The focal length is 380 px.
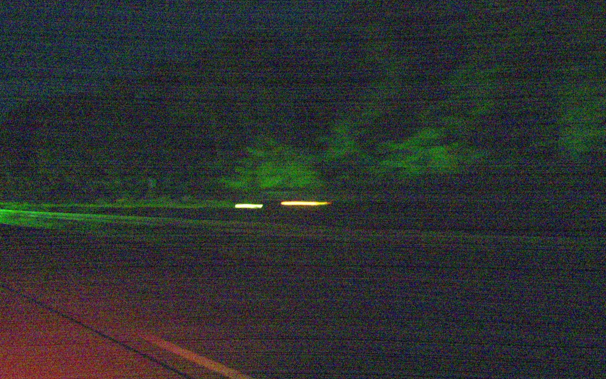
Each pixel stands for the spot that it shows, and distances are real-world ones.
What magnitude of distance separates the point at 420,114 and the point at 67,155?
1903 inches

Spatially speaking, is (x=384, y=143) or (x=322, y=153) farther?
(x=322, y=153)

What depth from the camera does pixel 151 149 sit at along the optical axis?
48.6 m

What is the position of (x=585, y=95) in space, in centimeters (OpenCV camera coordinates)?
(1508, -487, 2126)

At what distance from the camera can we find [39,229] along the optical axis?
58.6 feet

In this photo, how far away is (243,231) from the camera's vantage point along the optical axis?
32.9 ft

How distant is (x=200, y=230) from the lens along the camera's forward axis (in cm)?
1122

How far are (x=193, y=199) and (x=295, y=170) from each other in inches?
544

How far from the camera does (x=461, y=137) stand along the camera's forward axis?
26633mm

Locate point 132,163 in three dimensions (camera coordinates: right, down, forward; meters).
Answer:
(-23.47, -3.51, 50.62)

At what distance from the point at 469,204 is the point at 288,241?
392 centimetres

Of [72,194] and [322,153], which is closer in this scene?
[322,153]

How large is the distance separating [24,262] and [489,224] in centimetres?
1024

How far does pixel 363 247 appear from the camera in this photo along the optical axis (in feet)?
25.6

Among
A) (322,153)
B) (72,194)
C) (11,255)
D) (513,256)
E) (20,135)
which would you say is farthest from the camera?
(20,135)

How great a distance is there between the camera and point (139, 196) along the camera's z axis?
48124 millimetres

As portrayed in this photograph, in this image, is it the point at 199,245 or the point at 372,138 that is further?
the point at 372,138

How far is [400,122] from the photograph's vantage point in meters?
28.7

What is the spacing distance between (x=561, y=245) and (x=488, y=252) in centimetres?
109

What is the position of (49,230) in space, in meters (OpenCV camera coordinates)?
(-12.08, 1.91, 17.29)

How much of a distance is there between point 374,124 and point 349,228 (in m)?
22.7

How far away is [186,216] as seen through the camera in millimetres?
12406

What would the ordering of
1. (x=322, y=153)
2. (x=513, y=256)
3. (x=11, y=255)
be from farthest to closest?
(x=322, y=153), (x=11, y=255), (x=513, y=256)
